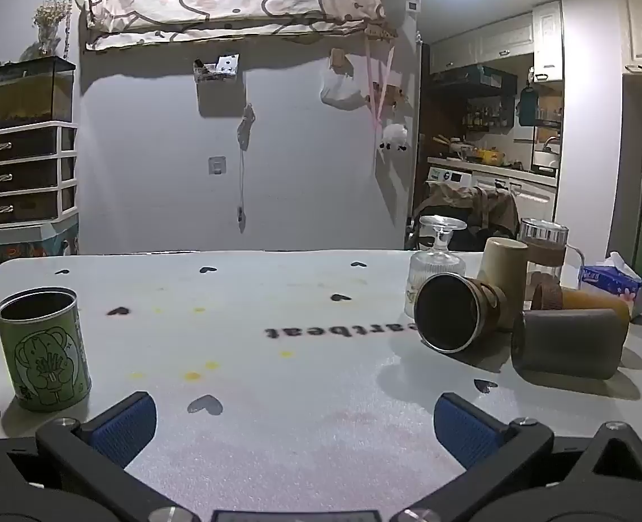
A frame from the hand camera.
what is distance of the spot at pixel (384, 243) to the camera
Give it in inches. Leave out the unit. 58.3
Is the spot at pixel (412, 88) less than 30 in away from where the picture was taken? No
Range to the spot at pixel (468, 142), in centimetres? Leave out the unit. 353.8
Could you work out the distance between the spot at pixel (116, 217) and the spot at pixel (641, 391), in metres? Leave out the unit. 1.405
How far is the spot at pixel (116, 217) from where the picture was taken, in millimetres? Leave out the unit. 1265
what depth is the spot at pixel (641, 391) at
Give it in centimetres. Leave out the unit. 34.8
